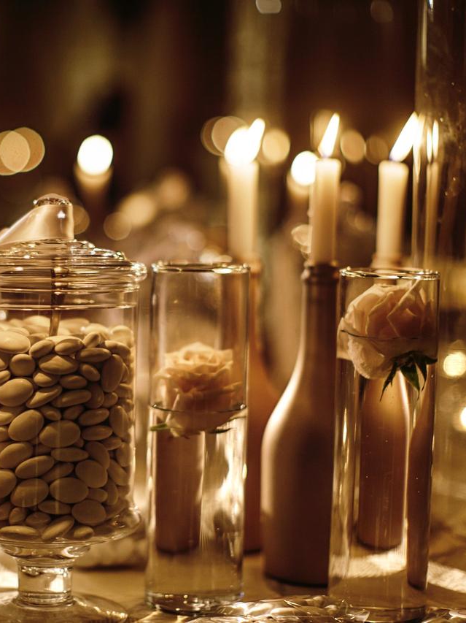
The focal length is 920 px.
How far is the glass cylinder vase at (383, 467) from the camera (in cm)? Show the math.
Edges: (388, 268), (372, 620)
Actual size: about 27.2 cm
Size in the image = sqrt((388 - 372)^2 + (620 - 268)^2) = 352 px
Distance = focal length * actual size / size in the image = 920 * 27.2 / 352 = 71.1 cm
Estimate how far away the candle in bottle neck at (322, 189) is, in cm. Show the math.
Edges: (332, 115), (323, 264)
Actual size: about 13.5 cm
Size in the image = sqrt((332 - 323)^2 + (264 - 115)^2) = 149 px
Distance = focal length * actual size / size in the image = 920 * 13.5 / 149 = 83.4 cm
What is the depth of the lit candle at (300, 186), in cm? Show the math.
Edges: (305, 150), (293, 218)
Actual size: about 12.5 cm
Size in the image = sqrt((305 - 293)^2 + (218 - 150)^2) = 69 px
Distance = focal length * actual size / size in the image = 920 * 12.5 / 69 = 166.7 cm
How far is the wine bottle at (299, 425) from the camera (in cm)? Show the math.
Edges: (305, 267), (297, 585)
Actual size: about 28.4 cm
Size in the image = sqrt((305 - 297)^2 + (585 - 267)^2) = 318 px
Distance = focal length * actual size / size in the image = 920 * 28.4 / 318 = 82.2 cm
